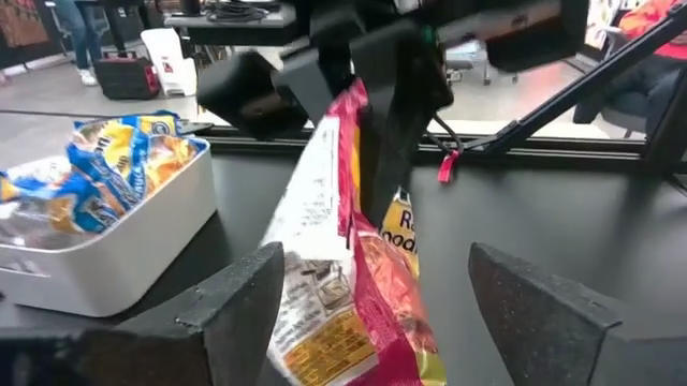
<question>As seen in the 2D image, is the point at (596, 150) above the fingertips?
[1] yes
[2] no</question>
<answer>1</answer>
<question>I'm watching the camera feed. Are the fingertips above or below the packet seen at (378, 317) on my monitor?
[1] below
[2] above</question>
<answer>2</answer>
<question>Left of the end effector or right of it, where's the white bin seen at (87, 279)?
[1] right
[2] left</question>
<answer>2</answer>
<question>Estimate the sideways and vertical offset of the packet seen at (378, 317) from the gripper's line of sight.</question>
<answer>left by 0.000 meters, down by 0.017 meters</answer>
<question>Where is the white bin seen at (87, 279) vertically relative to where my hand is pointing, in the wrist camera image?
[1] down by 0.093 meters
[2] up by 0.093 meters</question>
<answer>1</answer>
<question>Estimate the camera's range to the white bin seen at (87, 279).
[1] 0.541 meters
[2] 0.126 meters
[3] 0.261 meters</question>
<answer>3</answer>
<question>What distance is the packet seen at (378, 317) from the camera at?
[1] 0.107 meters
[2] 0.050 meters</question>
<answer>1</answer>
